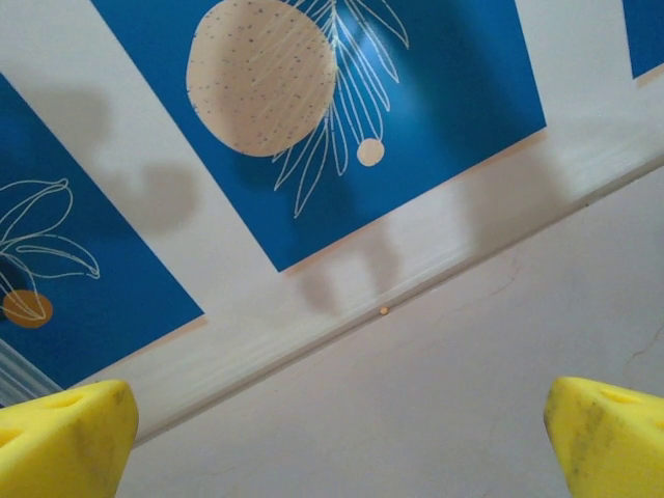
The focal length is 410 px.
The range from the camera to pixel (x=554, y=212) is 597 mm.
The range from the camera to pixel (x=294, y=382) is 577 mm.
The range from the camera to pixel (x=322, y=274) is 587 mm.
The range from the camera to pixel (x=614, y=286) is 447 mm.
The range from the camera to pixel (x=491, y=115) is 528 mm.
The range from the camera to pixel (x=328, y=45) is 466 mm.
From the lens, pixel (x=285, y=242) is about 559 mm away.
